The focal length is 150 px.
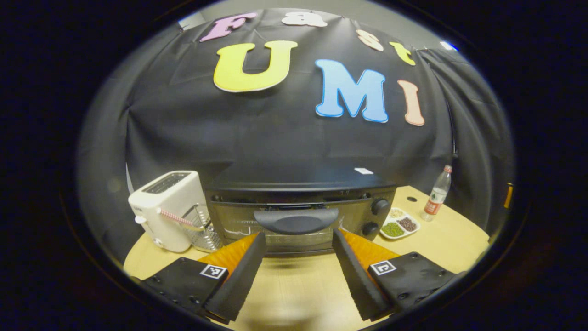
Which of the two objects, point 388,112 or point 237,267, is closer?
point 237,267

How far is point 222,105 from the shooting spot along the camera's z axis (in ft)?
1.47

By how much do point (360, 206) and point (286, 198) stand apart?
0.13m

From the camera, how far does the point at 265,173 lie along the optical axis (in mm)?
282

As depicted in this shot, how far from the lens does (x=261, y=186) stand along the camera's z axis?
0.706 ft

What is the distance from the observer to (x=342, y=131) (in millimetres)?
534

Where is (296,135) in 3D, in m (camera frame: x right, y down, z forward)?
(0.005, -0.131, 0.517)

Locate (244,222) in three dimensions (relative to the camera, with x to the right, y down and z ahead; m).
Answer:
(-0.083, 0.103, 0.218)

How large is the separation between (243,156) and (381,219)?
47.8 cm

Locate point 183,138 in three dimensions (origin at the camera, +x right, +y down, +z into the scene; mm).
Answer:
(-442, -132, 449)

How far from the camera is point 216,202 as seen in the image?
204 mm

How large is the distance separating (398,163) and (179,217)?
86.1cm

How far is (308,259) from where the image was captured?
0.898ft

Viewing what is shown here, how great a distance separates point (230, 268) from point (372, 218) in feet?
0.89

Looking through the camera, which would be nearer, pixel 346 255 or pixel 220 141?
pixel 346 255

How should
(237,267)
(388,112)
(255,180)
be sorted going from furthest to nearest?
(388,112)
(255,180)
(237,267)

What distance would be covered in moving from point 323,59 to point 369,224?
696mm

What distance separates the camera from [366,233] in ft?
0.84

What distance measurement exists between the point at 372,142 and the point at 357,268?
1.979ft

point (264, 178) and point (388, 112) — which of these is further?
point (388, 112)

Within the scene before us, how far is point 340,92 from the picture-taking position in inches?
19.74

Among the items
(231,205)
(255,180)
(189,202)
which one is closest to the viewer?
(231,205)

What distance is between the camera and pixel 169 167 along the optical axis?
1.546 ft
